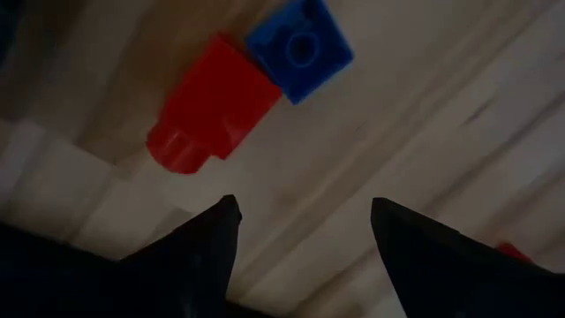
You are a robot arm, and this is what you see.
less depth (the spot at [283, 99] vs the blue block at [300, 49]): The blue block at [300, 49].
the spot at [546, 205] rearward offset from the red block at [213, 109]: 4.9 inches.
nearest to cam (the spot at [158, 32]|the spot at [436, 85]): The spot at [158, 32].
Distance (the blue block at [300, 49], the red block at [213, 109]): 1.6 inches.
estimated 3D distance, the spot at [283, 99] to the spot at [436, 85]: 3.4 inches.
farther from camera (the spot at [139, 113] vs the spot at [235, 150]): The spot at [235, 150].
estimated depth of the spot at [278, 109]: 5.7 inches.
